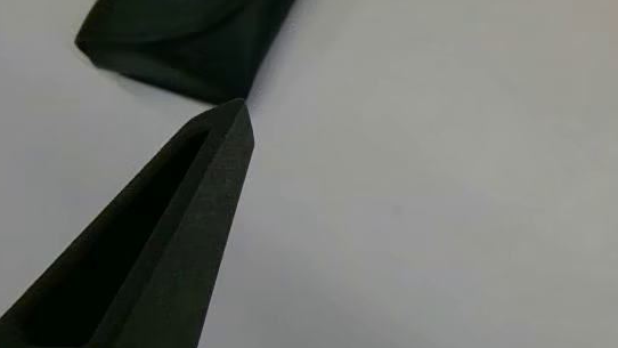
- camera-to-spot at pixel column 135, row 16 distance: 328 mm
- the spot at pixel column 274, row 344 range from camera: 306 mm
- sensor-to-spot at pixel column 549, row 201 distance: 288 mm
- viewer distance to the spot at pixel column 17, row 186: 360 mm
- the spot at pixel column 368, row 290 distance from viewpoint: 301 mm
